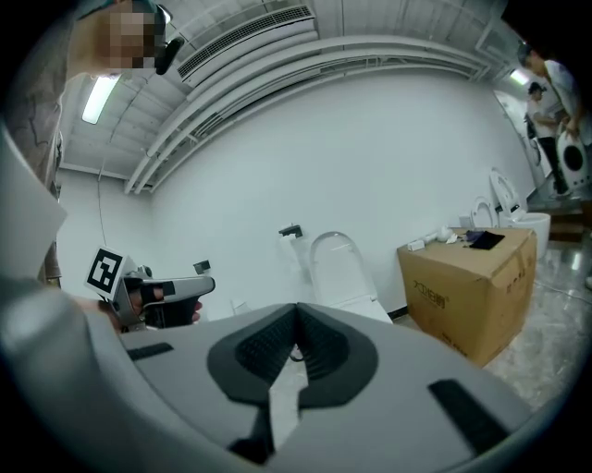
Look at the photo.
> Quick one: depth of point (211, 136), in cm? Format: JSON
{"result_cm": 134.7}
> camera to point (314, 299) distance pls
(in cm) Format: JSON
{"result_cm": 119.0}
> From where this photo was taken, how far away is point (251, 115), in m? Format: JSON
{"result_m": 1.300}
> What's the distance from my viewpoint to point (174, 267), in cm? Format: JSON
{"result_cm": 170.4}
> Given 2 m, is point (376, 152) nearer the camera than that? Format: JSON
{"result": true}
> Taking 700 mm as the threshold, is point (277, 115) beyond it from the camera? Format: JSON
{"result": true}
